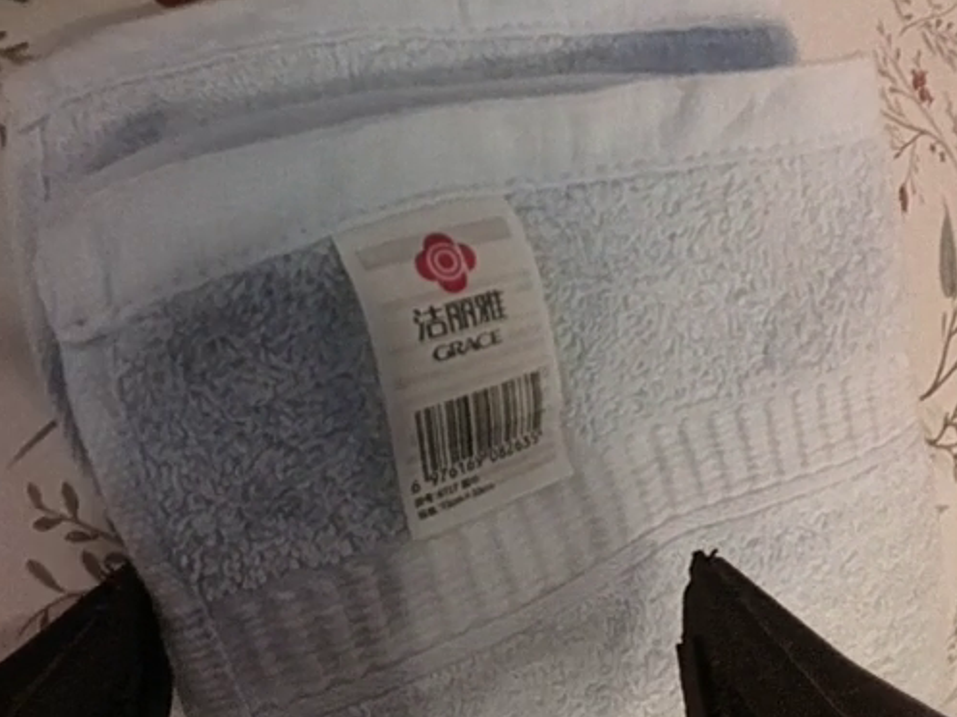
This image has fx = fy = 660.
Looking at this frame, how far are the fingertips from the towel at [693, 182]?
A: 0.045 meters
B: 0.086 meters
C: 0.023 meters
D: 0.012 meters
B
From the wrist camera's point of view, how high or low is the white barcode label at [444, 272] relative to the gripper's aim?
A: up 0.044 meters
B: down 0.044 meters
A
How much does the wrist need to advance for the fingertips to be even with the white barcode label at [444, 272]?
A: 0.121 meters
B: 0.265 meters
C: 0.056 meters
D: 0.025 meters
D
